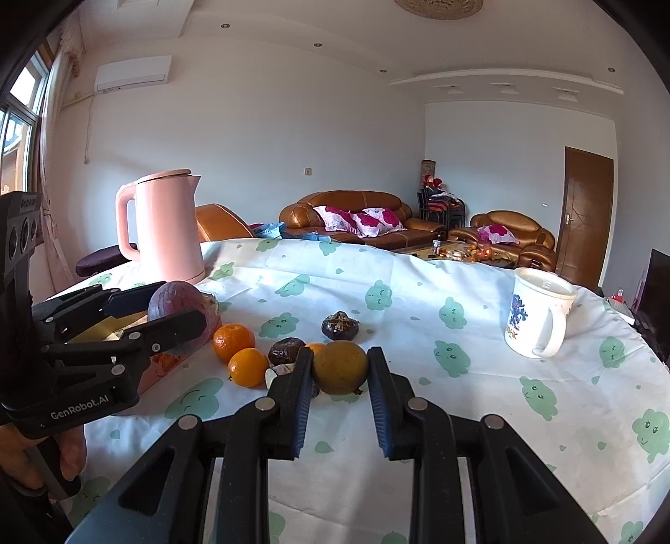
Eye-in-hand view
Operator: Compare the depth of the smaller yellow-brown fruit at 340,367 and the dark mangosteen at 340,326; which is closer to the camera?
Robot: the smaller yellow-brown fruit
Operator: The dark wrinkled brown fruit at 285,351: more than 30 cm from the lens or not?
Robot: no
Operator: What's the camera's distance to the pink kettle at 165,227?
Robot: 38.7 cm
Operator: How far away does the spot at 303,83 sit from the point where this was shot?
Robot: 238.7 cm
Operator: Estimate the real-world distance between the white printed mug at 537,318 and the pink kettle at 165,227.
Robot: 59.6 cm
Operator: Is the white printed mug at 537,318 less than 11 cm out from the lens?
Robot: no
